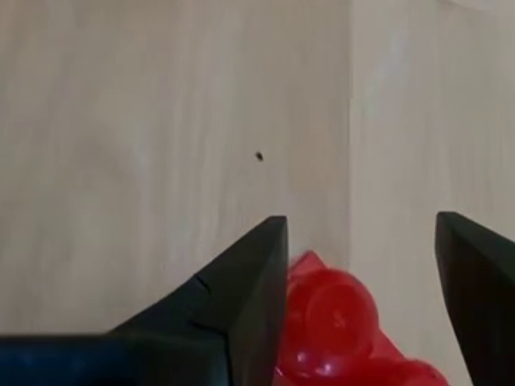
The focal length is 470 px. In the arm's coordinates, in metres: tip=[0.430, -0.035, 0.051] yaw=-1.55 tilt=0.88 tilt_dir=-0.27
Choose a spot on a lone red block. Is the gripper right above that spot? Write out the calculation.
Lone red block: at (338, 327)
Spot straight below the gripper: (323, 258)
Offset right in the picture ≈ 0.004 m
Offset up in the picture ≈ -0.018 m
Picture right, in the arm's axes = (cos(yaw), sin(yaw)) = (cos(-1.55), sin(-1.55)) = (0.021, -1.000)
Picture up, in the arm's axes = (-sin(yaw), cos(yaw)) = (1.000, 0.021)
Move = offset right × picture right + offset up × picture up = 0.004 × (0.021, -1.000) + (-0.018) × (1.000, 0.021) = (-0.018, -0.004) m
Goal = tip + move = (0.430, -0.035) + (-0.018, -0.004) = (0.412, -0.039) m
Distance to move = √((-0.018)² + (-0.004)²) = 0.018 m
Lined up (within 0.02 m)? 0.018 < 0.02, so yes
